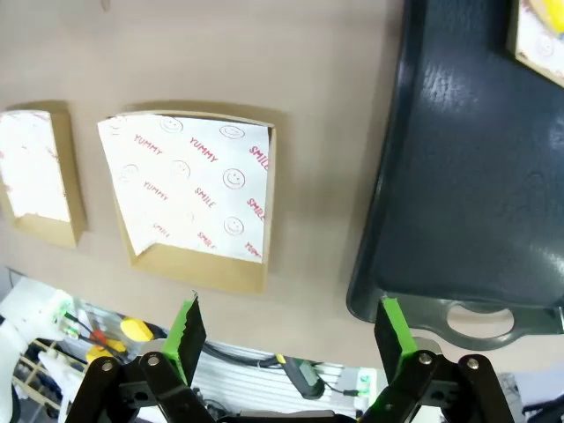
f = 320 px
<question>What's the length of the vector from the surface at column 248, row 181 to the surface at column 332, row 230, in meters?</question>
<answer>Around 0.078 m, point to point.</answer>
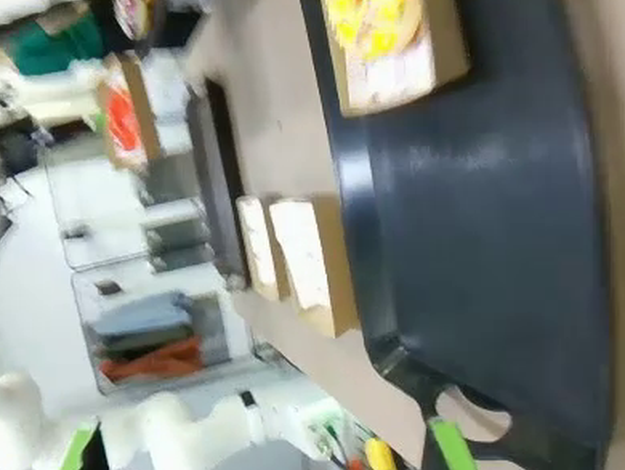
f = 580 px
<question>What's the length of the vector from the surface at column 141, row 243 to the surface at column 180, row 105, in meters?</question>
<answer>Around 1.101 m, point to point.</answer>
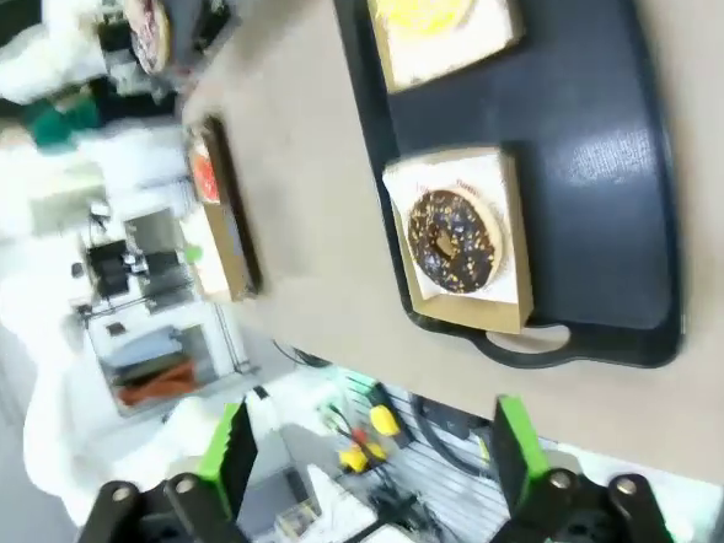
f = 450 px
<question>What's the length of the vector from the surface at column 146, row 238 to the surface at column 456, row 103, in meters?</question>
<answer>Around 4.148 m, point to point.</answer>
